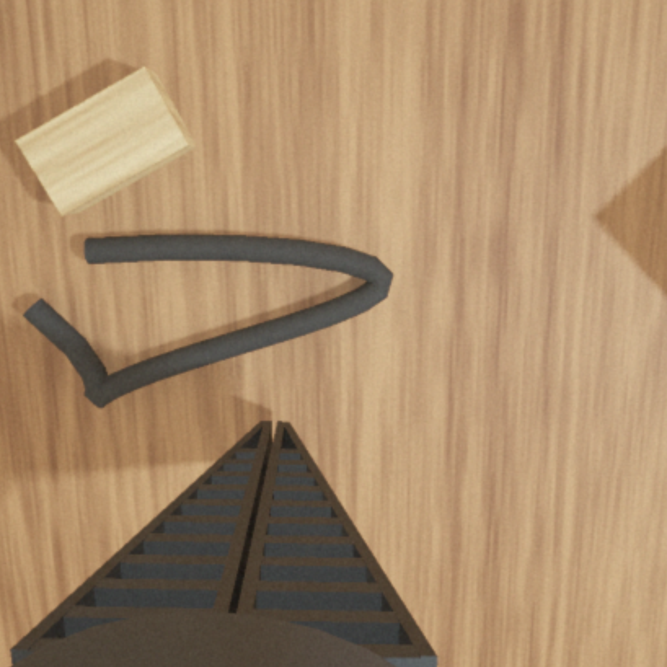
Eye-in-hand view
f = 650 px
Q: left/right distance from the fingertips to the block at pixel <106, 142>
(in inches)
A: Left 1.3 inches
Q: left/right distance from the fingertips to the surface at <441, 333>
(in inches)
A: Right 1.6 inches
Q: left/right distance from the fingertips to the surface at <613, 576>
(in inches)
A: Right 3.5 inches
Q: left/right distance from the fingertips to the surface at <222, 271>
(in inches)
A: Left 0.5 inches
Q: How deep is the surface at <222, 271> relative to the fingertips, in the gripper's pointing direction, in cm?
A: Approx. 0.7 centimetres
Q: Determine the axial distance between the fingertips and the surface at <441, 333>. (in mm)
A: Approx. 8 millimetres
